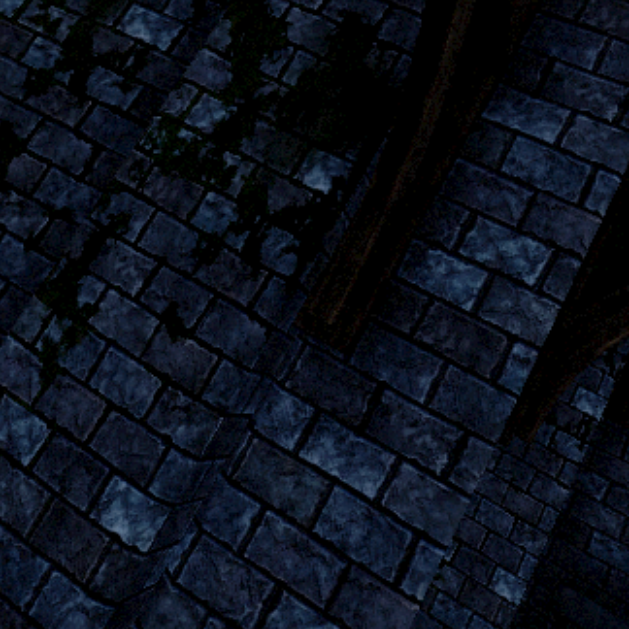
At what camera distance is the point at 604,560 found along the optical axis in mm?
4982

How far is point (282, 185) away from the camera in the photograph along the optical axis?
2537mm

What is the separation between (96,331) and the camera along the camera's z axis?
2609mm

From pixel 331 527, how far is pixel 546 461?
3.20m

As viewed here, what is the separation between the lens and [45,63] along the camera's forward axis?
3282 mm

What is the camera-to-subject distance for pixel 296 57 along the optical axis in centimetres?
263

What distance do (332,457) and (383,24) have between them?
1.80 m

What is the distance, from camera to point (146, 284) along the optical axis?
2.59 meters

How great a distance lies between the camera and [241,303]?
2.49 m

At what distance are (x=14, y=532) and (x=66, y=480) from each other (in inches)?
10.0

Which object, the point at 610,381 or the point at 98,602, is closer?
the point at 98,602

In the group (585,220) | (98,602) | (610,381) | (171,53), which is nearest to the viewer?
(585,220)

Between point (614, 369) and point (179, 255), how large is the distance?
3.82 m

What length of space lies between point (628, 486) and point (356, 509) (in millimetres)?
3691

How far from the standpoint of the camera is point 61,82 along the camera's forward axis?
10.6 feet

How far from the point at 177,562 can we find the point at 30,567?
0.55m

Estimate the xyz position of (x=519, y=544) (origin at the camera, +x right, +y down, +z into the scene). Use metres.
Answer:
(1.57, 1.70, 4.88)

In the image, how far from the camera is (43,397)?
8.56 feet

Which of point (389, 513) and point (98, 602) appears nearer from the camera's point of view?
point (389, 513)

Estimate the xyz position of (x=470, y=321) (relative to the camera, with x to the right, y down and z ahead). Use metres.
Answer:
(0.58, 0.02, 2.28)

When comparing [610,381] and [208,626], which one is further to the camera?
[610,381]

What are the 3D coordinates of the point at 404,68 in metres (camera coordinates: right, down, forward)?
(0.39, -1.05, 2.50)

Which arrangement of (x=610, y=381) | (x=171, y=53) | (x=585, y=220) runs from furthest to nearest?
(x=610, y=381) > (x=171, y=53) > (x=585, y=220)
